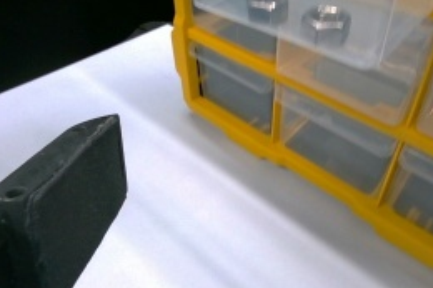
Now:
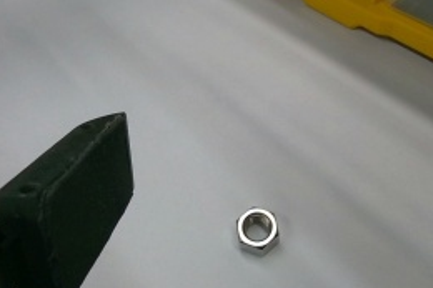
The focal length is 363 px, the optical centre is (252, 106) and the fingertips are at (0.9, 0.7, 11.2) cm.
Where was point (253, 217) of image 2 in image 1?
out of view
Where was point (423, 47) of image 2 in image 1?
[306, 176]
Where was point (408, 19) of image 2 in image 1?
[295, 155]
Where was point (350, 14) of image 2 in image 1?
[257, 149]
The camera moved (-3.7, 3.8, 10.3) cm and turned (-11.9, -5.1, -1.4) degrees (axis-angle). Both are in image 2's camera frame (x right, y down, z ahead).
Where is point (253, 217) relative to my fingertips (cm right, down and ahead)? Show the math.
In image 1: out of view, so can't triangulate
Depth ≈ 19.2 cm
Right of the camera = (x - centre x) * depth / focal length = (253 - 252) * 19.2 / 363 = 0.1 cm
Down from the camera = (y - centre y) * depth / focal length = (217 - 106) * 19.2 / 363 = 5.9 cm
Offset = (right, down, depth) - fingertips = (0.1, 5.9, 19.2) - (0.9, 0.7, 11.2) = (-0.8, 5.2, 8.0) cm
Would the fingertips close on that exact spot? no
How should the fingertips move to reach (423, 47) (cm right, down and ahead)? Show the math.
In image 1: (306, 176)
Lens distortion: small
Corrected for the turn = (306, 176) rotated by (11.9, 5.1, 1.4) degrees = (338, 102)
Parallax in x = 338 - 423 = -85 px
Pixels from centre = 338 - 252 = 86 px
Depth = (focal length * move right - pixels from centre * move ahead) / parallax = (363 * (-3.7) - 86 * 10.3) / (-85) = (-1343.1 - 885.8) / (-85) = -2228.9 / (-85) = 26.2 cm
Right of the camera ≈ 12.5 cm
Down from the camera ≈ -4.3 cm
Offset = (right, down, depth) - fingertips = (12.5, -4.3, 26.2) - (0.9, 0.7, 11.2) = (11.6, -5.0, 15.0) cm
Would the fingertips close on that exact spot? no
